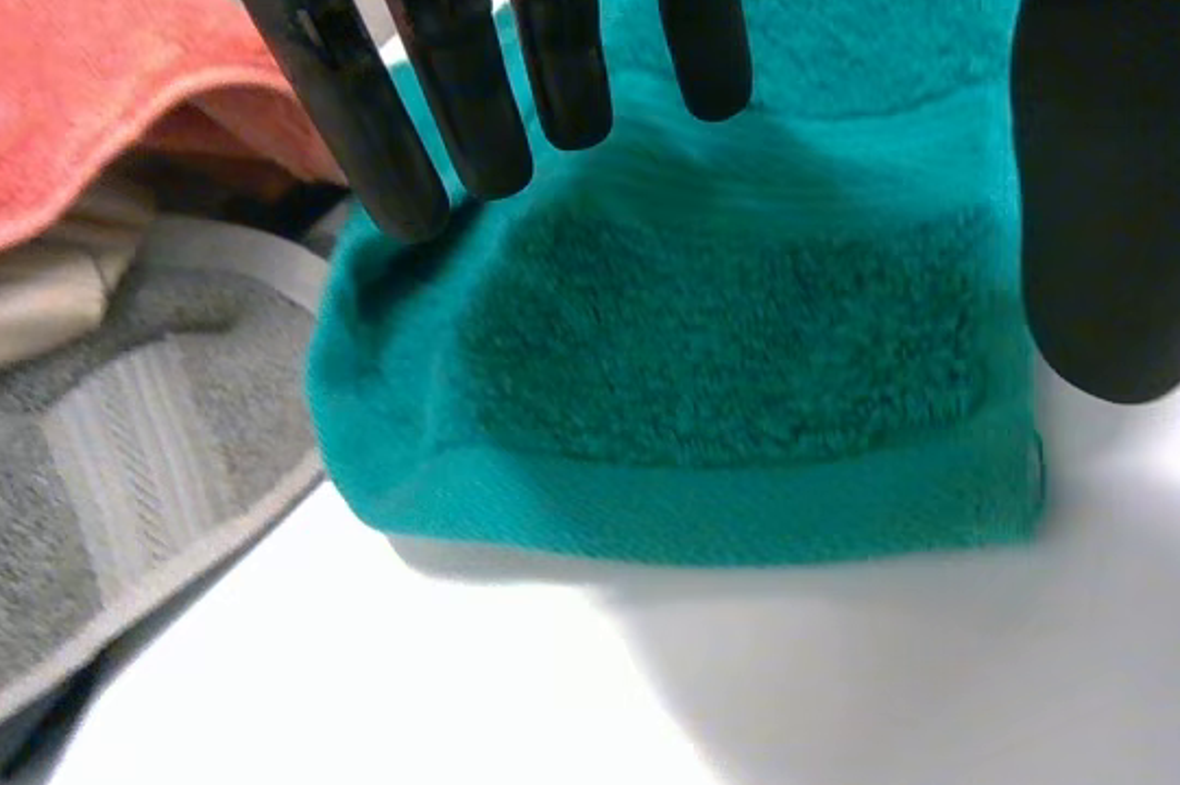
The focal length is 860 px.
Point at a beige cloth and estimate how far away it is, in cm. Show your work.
Pixel: (55, 282)
Edge pixels: (41, 236), (101, 321)
Apparent span = √((101 − 41)² + (321 − 236)²) = 104 px
Physical span ≈ 3.0 cm
Distance from the camera = focal length × physical span ÷ apparent span = 860 × 3.0 ÷ 104 = 24.8 cm
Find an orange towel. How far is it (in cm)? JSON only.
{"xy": [123, 53], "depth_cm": 25.5}
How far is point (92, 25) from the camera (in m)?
0.26
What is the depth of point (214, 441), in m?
0.25
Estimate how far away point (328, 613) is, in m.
0.19
